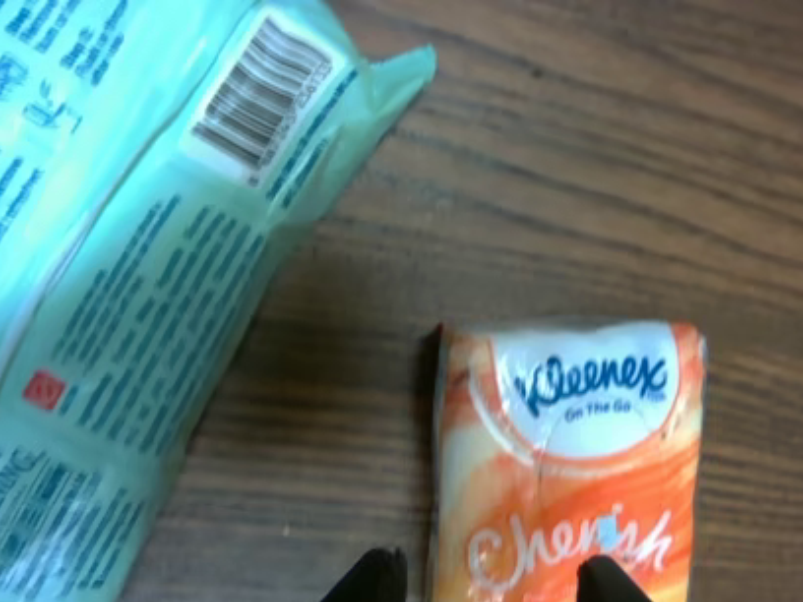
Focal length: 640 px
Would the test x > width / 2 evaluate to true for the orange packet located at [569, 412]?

Yes.

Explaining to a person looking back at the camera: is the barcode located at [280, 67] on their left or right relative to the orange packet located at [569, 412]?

Right.

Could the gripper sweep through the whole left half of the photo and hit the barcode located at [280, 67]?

Yes.

